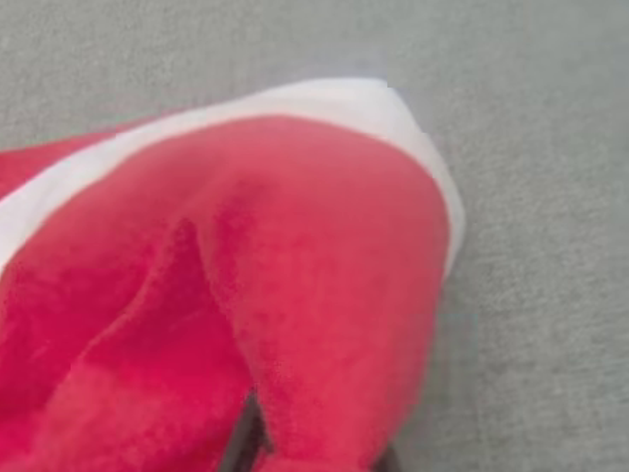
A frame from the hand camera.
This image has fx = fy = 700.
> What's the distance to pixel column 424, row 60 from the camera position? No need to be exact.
17cm
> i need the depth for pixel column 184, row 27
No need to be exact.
22cm
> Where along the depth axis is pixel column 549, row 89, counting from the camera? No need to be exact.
16cm
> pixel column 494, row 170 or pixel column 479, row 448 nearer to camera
pixel column 479, row 448
